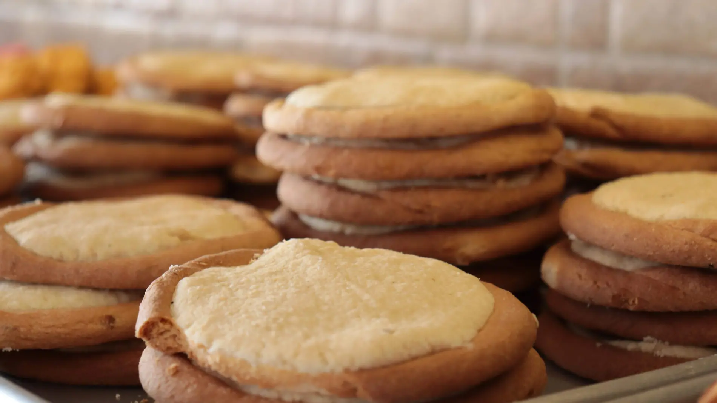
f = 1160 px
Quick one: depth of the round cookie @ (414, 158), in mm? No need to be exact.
Around 340 mm.
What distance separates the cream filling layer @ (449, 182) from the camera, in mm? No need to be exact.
Around 348 mm.
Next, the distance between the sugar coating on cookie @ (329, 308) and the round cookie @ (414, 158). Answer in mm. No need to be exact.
Around 79 mm.
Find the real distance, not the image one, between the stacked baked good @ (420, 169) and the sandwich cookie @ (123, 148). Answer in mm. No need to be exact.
Around 142 mm.
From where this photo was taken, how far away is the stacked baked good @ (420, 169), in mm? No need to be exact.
Around 340 mm.
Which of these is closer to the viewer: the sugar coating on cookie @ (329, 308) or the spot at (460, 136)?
The sugar coating on cookie @ (329, 308).
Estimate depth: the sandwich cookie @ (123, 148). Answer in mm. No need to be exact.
Around 434 mm.
